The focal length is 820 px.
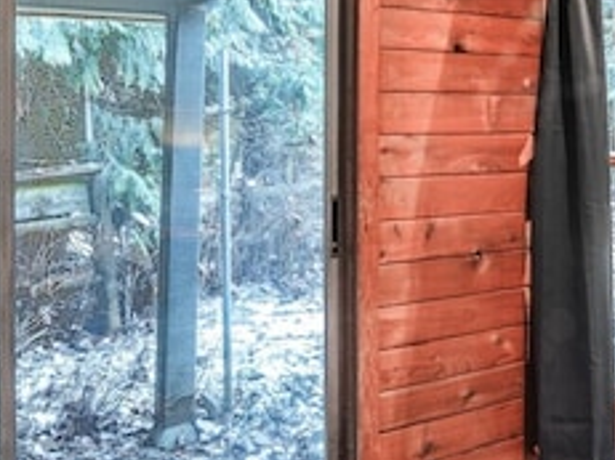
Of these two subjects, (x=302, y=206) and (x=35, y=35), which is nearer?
(x=35, y=35)

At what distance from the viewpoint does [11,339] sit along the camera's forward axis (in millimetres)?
2045

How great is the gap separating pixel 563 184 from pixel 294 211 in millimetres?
830

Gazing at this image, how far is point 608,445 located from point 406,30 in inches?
56.0

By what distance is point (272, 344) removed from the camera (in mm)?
2387

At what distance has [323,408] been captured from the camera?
2.44 meters

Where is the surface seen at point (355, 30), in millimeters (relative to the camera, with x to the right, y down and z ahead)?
(138, -557, 2248)

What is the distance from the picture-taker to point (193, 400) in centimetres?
231

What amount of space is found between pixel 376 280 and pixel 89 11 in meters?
1.02

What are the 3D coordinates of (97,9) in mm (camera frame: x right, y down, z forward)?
(-496, -543, 2064)

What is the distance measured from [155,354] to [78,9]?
2.90 feet

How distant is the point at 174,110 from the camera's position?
217 cm

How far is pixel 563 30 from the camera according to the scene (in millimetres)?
2429

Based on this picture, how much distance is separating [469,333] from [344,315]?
0.41m

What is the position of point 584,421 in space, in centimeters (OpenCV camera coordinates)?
(86, 59, 250)

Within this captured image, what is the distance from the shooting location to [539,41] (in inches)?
98.5

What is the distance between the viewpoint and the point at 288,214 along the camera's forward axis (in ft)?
7.72

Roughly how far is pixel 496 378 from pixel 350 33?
116cm

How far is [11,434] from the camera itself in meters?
2.07

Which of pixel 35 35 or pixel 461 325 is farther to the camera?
pixel 461 325
